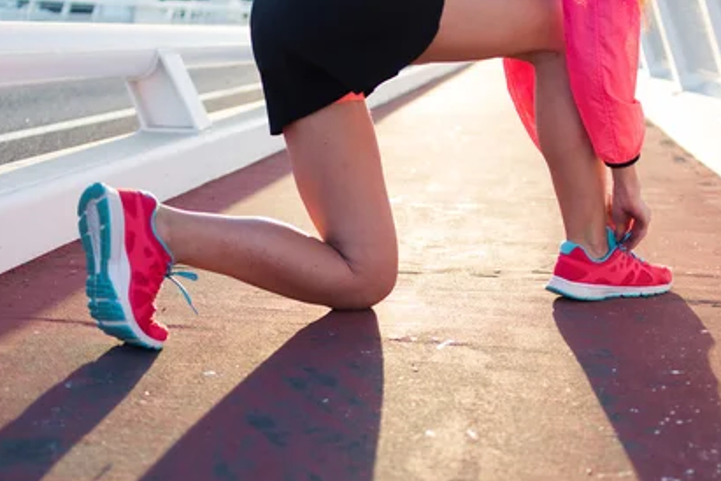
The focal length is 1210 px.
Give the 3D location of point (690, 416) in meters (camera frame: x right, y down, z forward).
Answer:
(0.67, 0.36, 2.42)

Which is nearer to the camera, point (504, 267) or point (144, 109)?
point (504, 267)

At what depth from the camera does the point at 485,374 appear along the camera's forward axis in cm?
273

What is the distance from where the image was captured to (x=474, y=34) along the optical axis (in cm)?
294

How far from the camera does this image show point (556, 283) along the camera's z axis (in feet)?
11.2

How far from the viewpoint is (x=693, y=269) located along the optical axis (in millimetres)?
3946

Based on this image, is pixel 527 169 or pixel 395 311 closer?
pixel 395 311

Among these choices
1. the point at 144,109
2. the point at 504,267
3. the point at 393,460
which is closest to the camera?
the point at 393,460

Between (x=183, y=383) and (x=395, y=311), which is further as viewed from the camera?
(x=395, y=311)

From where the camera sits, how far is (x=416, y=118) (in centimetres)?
1123

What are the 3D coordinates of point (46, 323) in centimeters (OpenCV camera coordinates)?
(-81, 22, 316)

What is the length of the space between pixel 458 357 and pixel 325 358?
32cm

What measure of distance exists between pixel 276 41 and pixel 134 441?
1.08m

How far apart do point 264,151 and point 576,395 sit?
4.82 metres

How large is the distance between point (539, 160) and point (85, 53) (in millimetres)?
3312

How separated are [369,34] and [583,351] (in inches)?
36.1

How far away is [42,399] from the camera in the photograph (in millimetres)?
2534

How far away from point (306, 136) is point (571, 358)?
841 millimetres

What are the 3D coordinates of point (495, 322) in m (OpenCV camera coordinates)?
(0.36, 0.22, 3.22)

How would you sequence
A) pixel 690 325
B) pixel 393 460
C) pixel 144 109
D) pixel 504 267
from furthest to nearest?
pixel 144 109 → pixel 504 267 → pixel 690 325 → pixel 393 460

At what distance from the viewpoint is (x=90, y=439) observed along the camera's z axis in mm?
2289

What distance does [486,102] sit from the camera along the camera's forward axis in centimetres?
1342

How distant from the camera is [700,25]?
8634 mm
